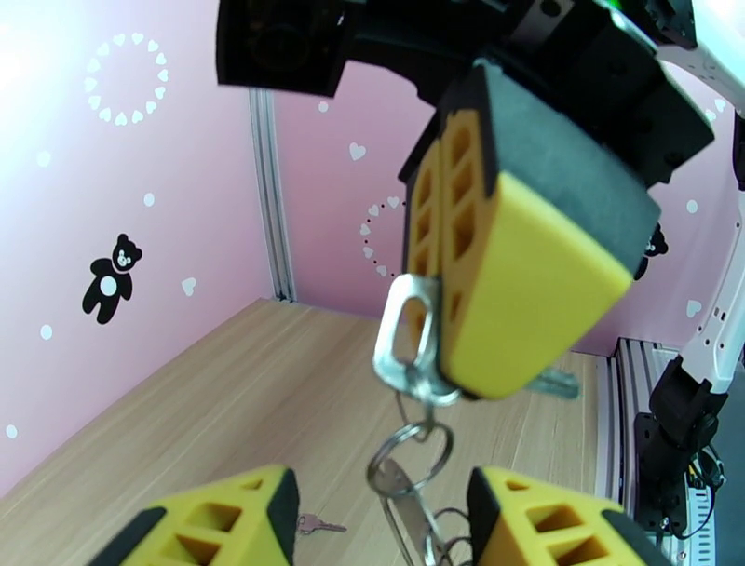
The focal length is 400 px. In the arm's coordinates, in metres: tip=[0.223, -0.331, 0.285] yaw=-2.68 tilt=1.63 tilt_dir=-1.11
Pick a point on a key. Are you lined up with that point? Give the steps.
Key: at (308, 523)
Going straight down, the gripper lands at: (391, 483)
Error right in the image ≈ -0.098 m
Error up in the image ≈ 0.156 m (as if seen from straight overhead; perspective puts the point's pixel below the landing spot)
Image right, in the arm's axes = (cos(yaw), sin(yaw)) = (cos(-2.68), sin(-2.68)) = (-0.895, -0.445)
Image up, in the arm's axes = (-sin(yaw), cos(yaw)) = (0.445, -0.895)
Move = error right · image right + error up · image up = -0.098 · (-0.895, -0.445) + 0.156 · (0.445, -0.895) = (0.157, -0.096) m
Target = tip + move = (0.223, -0.331) + (0.157, -0.096) = (0.380, -0.427) m
Length of the move = √(0.157² + (-0.096)²) = 0.184 m
Lined up (within 0.02 m)? 0.184 ≥ 0.02, so no
